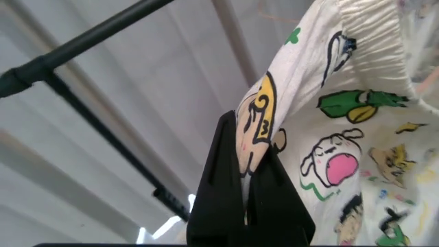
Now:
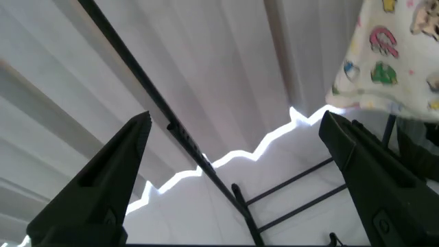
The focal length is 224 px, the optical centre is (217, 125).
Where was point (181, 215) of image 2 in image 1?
out of view
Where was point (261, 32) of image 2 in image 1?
[240, 85]
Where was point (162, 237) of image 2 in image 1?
out of view
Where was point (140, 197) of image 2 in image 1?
out of view
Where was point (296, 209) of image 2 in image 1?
out of view
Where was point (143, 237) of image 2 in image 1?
out of view
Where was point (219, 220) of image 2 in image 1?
out of view
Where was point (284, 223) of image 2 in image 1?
out of view
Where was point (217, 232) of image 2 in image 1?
out of view
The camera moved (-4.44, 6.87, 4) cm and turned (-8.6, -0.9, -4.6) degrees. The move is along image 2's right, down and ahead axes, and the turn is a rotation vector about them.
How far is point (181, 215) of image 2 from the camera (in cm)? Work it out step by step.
Match in image 1: out of view, so can't triangulate
Depth ~ 114.0 cm
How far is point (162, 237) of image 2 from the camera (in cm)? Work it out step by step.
Match in image 1: out of view, so can't triangulate
Depth ~ 109.9 cm
